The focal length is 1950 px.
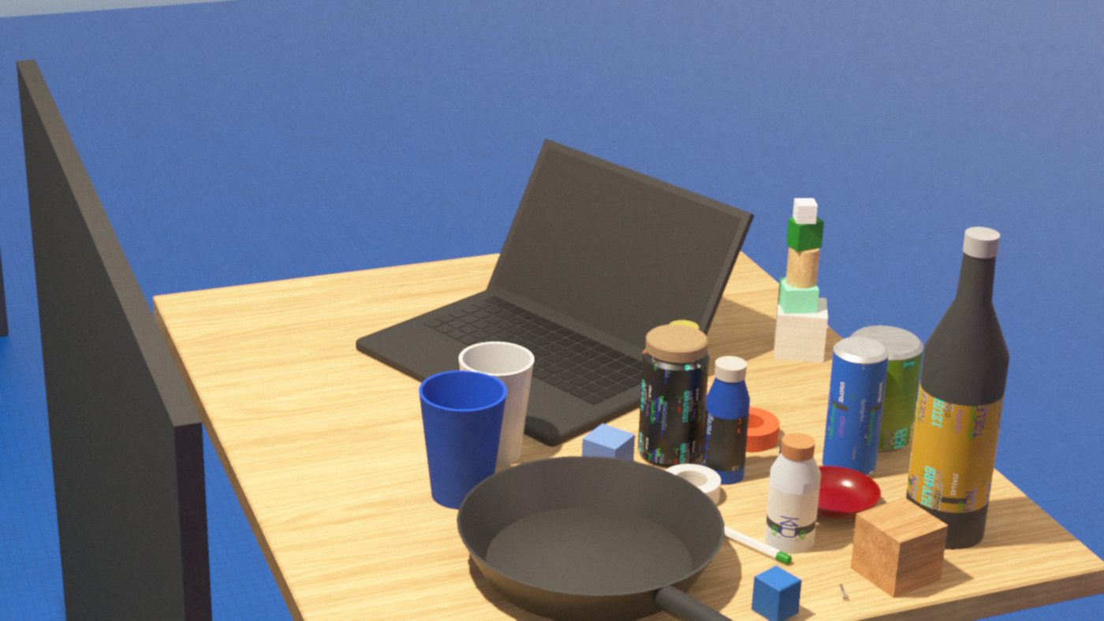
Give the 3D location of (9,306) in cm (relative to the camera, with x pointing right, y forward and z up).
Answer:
(-112.5, 404.1, 0.9)

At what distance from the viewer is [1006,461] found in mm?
3567

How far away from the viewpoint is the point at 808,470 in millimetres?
1758

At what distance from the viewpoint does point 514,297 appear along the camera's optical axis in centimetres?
224.4

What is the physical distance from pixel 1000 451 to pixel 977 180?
1.421 meters

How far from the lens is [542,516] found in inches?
71.89

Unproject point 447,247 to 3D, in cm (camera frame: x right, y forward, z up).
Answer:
(-23.5, 439.3, 14.3)

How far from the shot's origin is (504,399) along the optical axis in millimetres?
1809

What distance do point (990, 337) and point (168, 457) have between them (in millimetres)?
741

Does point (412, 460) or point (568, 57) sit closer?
point (412, 460)

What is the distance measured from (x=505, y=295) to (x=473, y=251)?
6.992 feet

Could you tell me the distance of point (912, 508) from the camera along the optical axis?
1.755 meters

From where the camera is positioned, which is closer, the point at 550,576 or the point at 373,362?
the point at 550,576

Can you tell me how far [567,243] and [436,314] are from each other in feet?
0.554

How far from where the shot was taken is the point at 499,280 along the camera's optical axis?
226.2 centimetres

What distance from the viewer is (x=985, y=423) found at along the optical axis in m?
1.750

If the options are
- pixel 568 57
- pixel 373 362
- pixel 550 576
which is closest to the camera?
pixel 550 576
